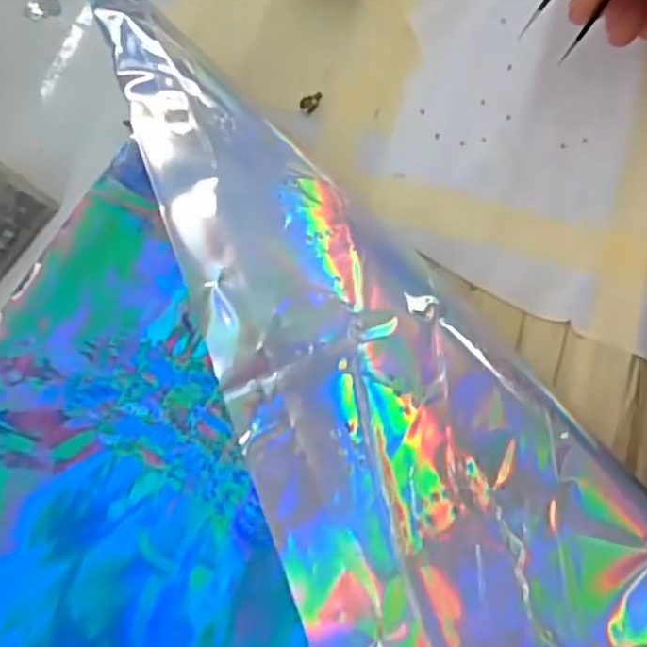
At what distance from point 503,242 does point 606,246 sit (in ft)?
0.11

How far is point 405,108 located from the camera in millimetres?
238

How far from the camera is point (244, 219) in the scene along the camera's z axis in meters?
0.18

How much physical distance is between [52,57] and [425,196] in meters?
0.15

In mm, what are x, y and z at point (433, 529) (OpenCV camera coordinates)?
(27, 44, 170)

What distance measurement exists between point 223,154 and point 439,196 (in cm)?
7.8

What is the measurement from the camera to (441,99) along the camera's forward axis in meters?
0.23

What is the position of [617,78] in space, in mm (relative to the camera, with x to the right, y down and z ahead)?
(101, -84, 218)

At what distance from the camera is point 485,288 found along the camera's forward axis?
0.22 meters

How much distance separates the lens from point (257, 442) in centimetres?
17.2

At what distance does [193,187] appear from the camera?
18.1cm

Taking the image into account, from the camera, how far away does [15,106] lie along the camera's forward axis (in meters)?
0.27

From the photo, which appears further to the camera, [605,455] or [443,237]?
[443,237]

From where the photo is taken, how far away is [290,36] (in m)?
0.25

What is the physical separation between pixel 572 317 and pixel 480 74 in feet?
0.30

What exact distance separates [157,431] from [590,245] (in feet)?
0.48

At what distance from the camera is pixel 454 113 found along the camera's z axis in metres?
0.23

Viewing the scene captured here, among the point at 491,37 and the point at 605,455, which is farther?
the point at 491,37

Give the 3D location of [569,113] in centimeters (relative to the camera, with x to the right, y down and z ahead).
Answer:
(8.5, -7.2, 22.2)

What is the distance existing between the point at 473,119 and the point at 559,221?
0.05m
